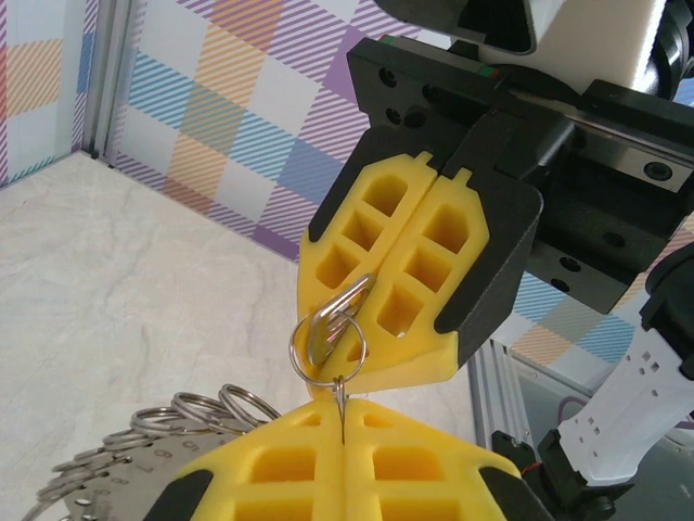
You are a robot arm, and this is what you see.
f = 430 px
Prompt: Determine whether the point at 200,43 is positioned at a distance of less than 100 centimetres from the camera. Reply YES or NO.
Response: YES

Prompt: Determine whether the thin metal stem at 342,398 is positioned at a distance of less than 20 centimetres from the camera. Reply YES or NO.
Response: YES

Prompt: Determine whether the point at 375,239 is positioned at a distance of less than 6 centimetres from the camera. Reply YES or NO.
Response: NO

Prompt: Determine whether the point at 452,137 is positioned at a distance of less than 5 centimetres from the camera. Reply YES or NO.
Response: NO

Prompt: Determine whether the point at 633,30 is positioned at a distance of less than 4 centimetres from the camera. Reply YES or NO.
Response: NO

